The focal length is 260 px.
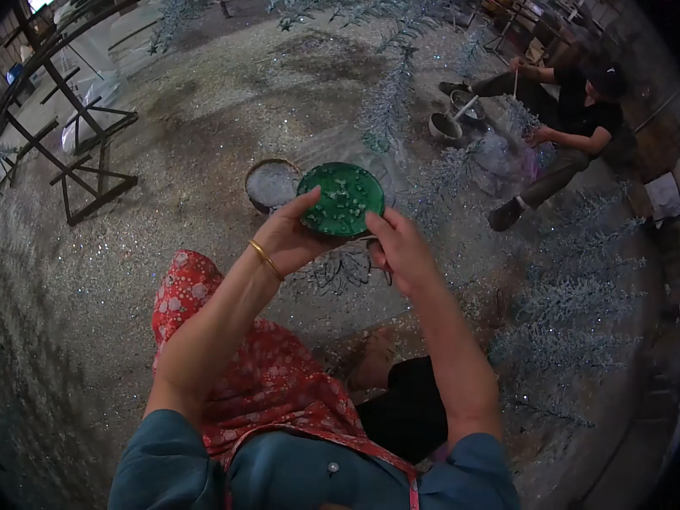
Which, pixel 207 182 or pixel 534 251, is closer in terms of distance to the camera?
pixel 207 182

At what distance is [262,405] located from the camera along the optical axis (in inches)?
13.65

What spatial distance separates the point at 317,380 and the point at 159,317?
10.49 inches

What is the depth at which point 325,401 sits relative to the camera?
0.406 metres

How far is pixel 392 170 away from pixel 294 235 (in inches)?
28.19

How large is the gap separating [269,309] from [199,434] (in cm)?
57.3

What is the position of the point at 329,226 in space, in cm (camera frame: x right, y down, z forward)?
(-1.2, -3.5, 31.7)

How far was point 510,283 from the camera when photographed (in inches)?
34.90

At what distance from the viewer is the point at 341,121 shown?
96.3 cm

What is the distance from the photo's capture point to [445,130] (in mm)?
934

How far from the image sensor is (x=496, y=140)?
106.8cm

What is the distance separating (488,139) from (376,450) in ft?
4.442

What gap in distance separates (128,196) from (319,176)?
2.927 ft

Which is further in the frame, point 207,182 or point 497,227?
point 497,227

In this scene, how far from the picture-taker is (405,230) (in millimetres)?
296

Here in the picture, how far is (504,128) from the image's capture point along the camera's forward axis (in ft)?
3.657

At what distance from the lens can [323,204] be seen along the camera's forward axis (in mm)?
329

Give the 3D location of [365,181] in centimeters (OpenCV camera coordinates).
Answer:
(3.5, -10.0, 34.6)

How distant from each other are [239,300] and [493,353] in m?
0.905

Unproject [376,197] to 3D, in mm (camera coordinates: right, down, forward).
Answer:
(48, -74, 334)

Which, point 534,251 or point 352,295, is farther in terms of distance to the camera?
point 534,251
